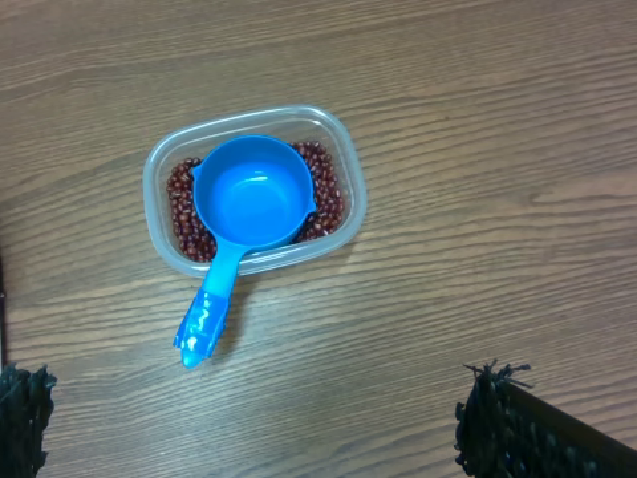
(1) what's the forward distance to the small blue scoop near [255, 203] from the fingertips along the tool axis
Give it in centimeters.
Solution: approximately 27.0 cm
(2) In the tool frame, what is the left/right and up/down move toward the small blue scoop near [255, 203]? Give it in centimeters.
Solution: left 0.7 cm; down 5.4 cm
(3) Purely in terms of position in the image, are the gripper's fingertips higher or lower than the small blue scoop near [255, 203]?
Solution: lower
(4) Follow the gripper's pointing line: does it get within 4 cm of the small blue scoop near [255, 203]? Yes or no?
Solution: no
